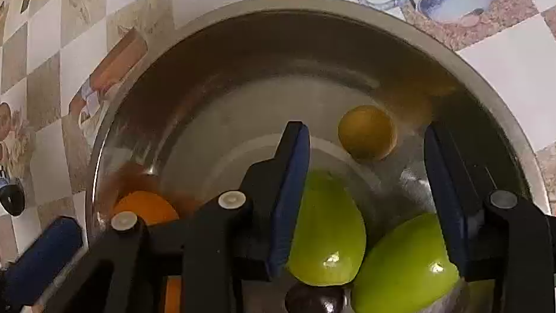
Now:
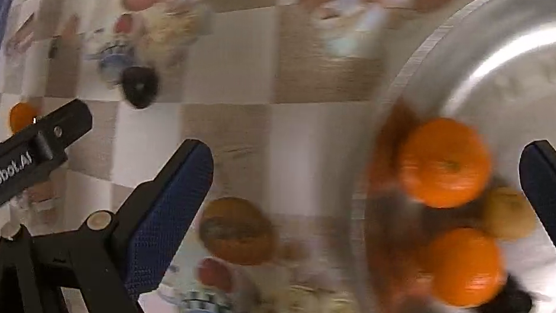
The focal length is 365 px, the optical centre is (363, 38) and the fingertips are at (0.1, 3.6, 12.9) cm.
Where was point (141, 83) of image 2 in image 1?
[9, 197]
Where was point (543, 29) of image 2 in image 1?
[218, 85]
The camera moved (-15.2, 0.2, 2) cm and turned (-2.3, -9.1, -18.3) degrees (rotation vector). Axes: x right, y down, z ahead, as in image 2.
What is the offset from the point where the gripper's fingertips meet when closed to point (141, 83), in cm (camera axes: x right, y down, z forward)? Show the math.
Match in image 1: (9, 197)
Lens distortion: too large to triangulate
Depth by eye ≈ 20.2 cm
Right of the camera ≈ -14.3 cm
Down from the camera ≈ 2.9 cm
Offset = (right, down, depth) − fingertips = (-14.3, 2.9, 20.2) − (0.1, 3.6, 12.9) = (-14.4, -0.7, 7.3) cm
Between the fingers? no
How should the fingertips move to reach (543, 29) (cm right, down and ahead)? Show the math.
Match in image 1: (218, 85)
Lens distortion: too large to triangulate
Depth by eye ≈ 17.5 cm
Right of the camera ≈ 9.5 cm
Down from the camera ≈ -0.5 cm
Offset = (right, down, depth) − fingertips = (9.5, -0.5, 17.5) − (0.1, 3.6, 12.9) = (9.4, -4.1, 4.6) cm
Between the fingers? no
